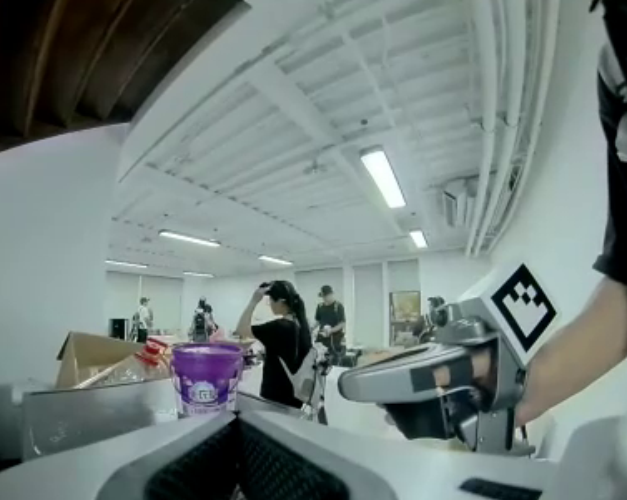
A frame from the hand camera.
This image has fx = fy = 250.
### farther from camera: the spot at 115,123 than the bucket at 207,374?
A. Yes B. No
A

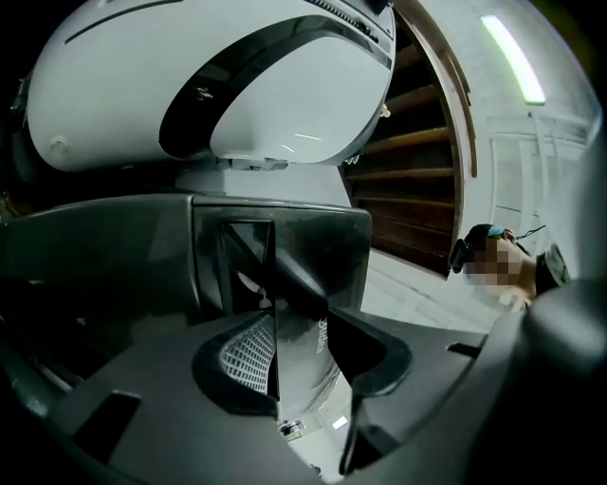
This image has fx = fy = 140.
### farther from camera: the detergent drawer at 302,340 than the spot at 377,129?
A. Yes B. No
B

